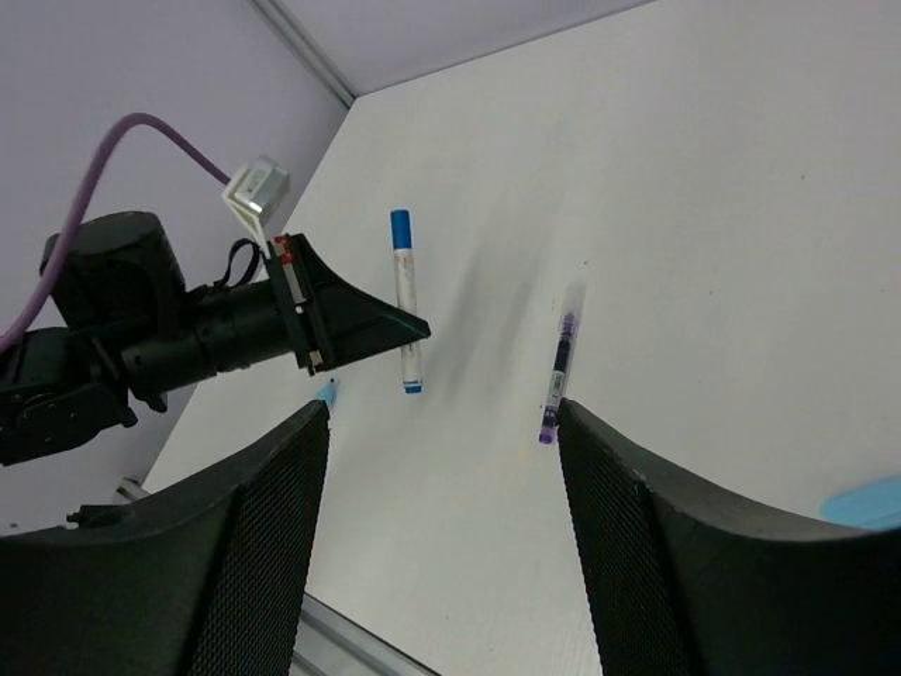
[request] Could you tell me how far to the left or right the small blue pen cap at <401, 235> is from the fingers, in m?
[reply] Left by 0.031 m
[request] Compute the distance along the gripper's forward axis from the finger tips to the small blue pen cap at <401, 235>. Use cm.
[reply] ~25.0 cm
